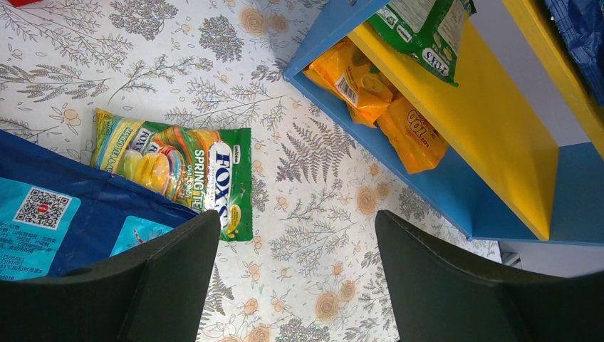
- the green bag at pixel <178, 167> distance from viewpoint: 12.5 inches.
- camera-to-spot at <105, 182> distance: 10.9 inches.
- camera-to-spot at <3, 149> distance: 9.6 inches.
- camera range to the spot at <225, 234>: 13.8 inches.
